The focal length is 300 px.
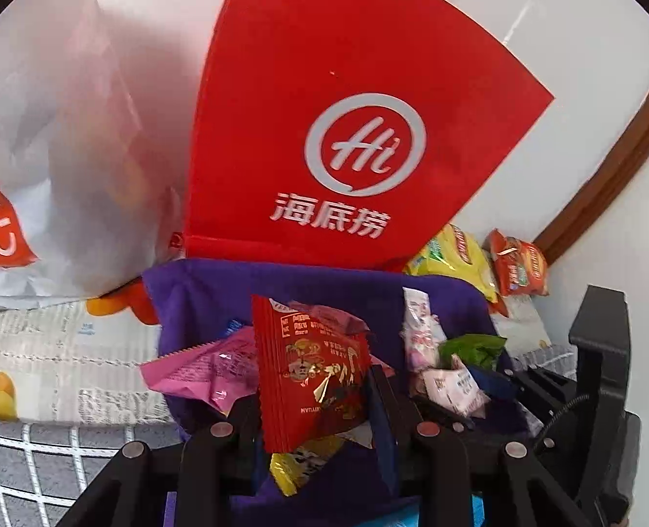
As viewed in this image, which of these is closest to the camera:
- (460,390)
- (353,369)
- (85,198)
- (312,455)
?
(353,369)

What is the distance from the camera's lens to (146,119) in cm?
19.2

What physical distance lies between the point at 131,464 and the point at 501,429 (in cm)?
33.0

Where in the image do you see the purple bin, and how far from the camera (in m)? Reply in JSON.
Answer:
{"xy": [191, 294], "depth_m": 0.209}

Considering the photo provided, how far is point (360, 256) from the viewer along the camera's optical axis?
277mm

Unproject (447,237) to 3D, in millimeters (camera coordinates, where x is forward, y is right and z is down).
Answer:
(383, 166, -38)

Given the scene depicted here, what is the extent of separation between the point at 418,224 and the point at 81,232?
0.867ft

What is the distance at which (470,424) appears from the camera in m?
0.151

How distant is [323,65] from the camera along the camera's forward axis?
140 millimetres

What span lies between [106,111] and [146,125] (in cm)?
6.4

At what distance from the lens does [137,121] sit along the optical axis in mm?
170

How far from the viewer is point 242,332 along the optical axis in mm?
154

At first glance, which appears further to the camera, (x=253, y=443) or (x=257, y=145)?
(x=257, y=145)

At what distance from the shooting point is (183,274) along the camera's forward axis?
0.208 meters

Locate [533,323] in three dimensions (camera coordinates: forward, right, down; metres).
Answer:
(0.452, 0.393, 0.100)

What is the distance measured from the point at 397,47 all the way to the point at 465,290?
0.290 meters

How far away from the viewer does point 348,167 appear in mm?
203

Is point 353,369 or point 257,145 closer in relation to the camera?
point 353,369
